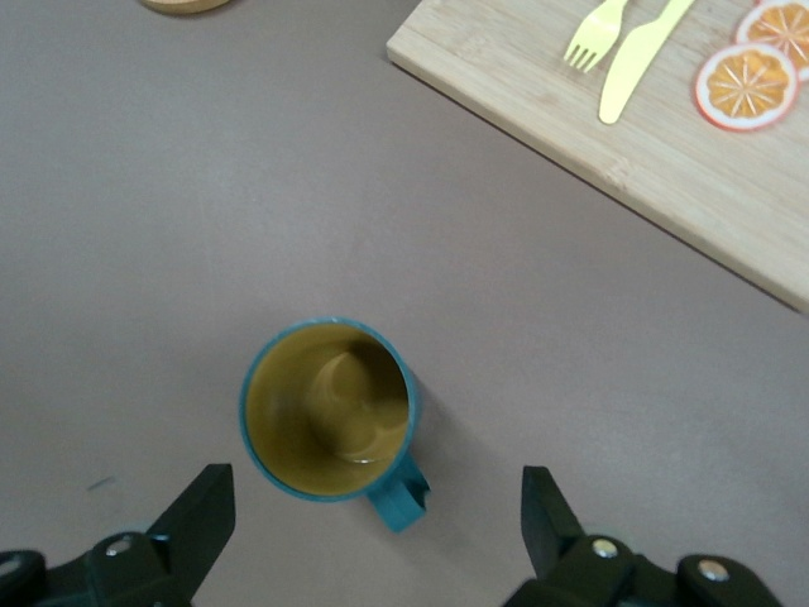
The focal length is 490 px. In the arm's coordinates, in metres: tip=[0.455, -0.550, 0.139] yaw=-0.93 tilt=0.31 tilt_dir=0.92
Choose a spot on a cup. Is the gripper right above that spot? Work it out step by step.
Cup: at (330, 405)
Where the gripper would land: (398, 473)
Gap right in the picture ≈ -0.054 m
Gap up in the picture ≈ 0.033 m
Picture right, in the arm's axes = (cos(yaw), sin(yaw)) = (cos(-0.93), sin(-0.93)) = (0.598, -0.802)
Picture up, in the arm's axes = (-sin(yaw), cos(yaw)) = (0.802, 0.598)
Move = gap right × picture right + gap up × picture up = -0.054 × (0.598, -0.802) + 0.033 × (0.802, 0.598) = (-0.006, 0.063) m
Target = tip + move = (0.455, -0.550) + (-0.006, 0.063) = (0.449, -0.487) m
Distance to move = √((-0.006)² + 0.063²) = 0.063 m
Lined up (within 0.02 m)? 0.063 ≥ 0.02, so no
